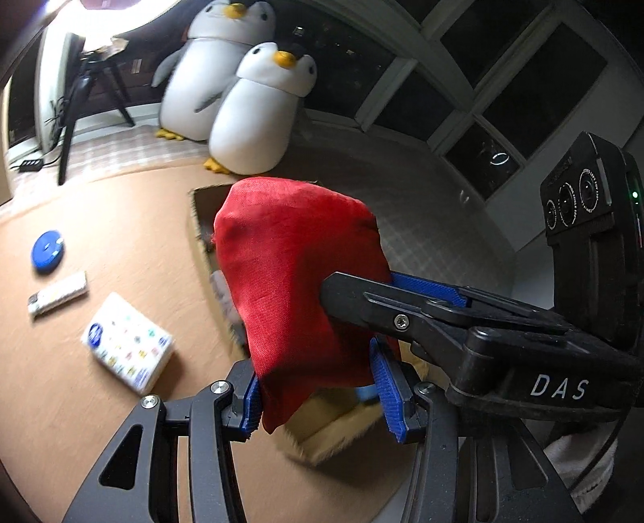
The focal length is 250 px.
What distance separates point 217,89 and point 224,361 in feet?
1.119

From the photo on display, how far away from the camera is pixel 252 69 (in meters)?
0.217

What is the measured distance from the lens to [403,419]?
2.57 inches

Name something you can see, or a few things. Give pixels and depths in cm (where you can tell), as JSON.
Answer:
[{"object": "tissue pack", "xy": [127, 348], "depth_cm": 14.1}, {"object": "blue round tape measure", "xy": [47, 252]}, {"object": "tripod", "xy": [71, 115]}, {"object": "brown mat", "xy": [121, 225], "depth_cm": 21.3}, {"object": "red cloth bag", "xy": [290, 274], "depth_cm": 9.6}, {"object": "white tube", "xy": [58, 298]}]

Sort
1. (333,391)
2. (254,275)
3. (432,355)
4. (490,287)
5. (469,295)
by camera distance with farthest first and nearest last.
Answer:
1. (490,287)
2. (333,391)
3. (469,295)
4. (254,275)
5. (432,355)

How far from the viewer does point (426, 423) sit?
0.203ft

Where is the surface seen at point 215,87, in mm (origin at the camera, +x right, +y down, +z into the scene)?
(-149, -260, 246)

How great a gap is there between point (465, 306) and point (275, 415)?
0.118 meters

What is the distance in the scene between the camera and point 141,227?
0.744 ft

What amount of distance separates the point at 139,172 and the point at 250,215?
308 millimetres

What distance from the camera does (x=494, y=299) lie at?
0.116m

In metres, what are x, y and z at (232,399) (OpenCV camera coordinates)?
(-0.032, 0.044, 0.075)

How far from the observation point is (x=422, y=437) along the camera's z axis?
0.060 m

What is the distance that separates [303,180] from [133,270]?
0.315 meters

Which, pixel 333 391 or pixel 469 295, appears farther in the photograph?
pixel 333 391

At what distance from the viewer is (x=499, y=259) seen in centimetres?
78.0

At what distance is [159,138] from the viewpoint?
314 millimetres

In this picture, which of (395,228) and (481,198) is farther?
(481,198)
